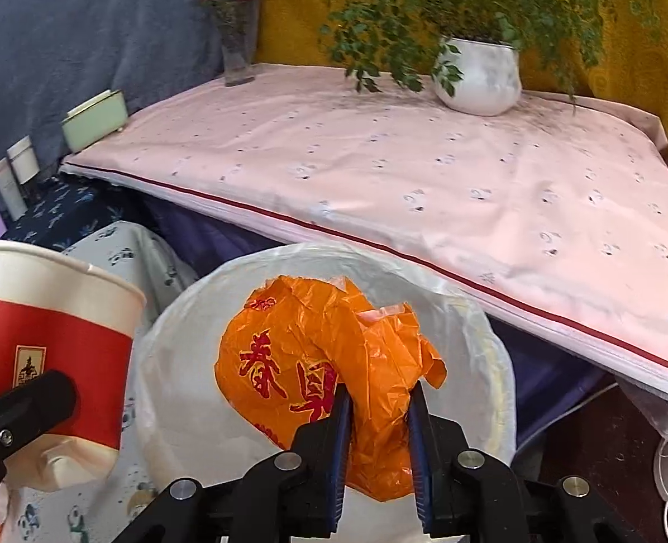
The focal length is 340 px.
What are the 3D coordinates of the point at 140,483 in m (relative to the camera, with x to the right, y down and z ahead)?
(-0.130, 0.128, 0.165)

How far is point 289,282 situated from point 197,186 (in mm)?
288

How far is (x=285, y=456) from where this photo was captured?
0.076m

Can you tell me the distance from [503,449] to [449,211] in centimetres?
20.1

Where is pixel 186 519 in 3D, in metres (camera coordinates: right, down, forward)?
(-0.033, 0.050, 0.054)

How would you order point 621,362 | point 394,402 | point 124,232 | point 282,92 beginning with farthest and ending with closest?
point 282,92, point 124,232, point 621,362, point 394,402

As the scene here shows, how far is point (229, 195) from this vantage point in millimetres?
355

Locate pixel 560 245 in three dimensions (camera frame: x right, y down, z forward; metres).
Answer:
(0.182, -0.026, 0.239)

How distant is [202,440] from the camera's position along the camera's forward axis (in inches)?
8.68

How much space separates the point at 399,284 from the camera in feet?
0.896

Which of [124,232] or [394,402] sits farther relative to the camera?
[124,232]

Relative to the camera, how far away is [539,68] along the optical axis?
0.570m

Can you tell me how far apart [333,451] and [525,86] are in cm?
85.6

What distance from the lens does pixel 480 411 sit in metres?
0.191

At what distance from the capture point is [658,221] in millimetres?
276

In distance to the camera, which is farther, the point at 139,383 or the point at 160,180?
the point at 160,180

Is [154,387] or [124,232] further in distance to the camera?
[124,232]

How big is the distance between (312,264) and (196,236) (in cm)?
54.9

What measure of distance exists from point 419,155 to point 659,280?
0.299m

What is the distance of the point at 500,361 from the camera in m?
0.194

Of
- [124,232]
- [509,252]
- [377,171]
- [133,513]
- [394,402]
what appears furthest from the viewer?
[124,232]

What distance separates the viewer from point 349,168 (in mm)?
364

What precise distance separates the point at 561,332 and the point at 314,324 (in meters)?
0.179
